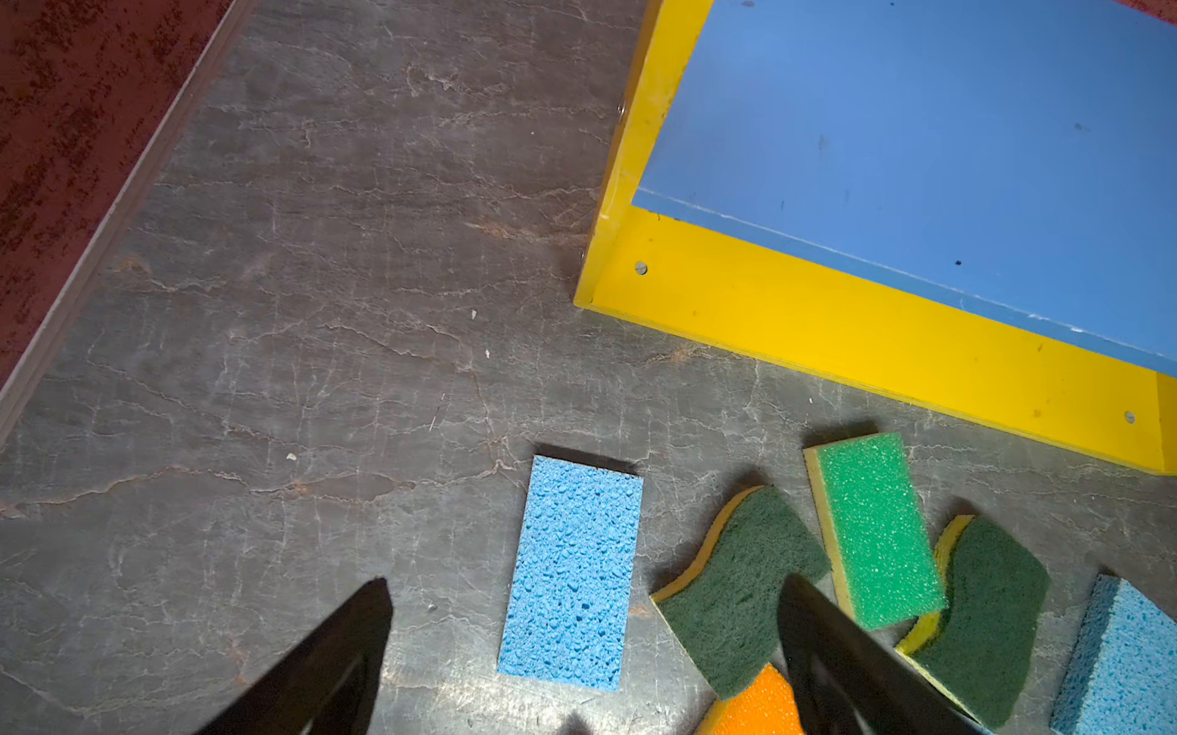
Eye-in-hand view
If the blue sponge near x=578, y=539 were pushed toward the left edge of the photo, would it get horizontally farther from the orange sponge near x=762, y=710? yes
To slide the blue sponge near x=578, y=539 toward the orange sponge near x=762, y=710, which way do I push it, left or right, from the camera's view? right
